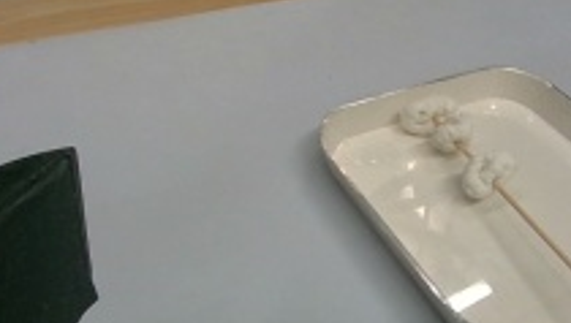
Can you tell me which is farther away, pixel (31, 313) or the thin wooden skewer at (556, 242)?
The thin wooden skewer at (556, 242)
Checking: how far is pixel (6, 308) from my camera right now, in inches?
2.8 inches
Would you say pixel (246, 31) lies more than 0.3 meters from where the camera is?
Yes
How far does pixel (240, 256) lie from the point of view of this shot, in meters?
0.253 meters
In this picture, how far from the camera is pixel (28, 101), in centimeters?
31.9 centimeters
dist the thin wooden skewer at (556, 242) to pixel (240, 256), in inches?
5.6 inches
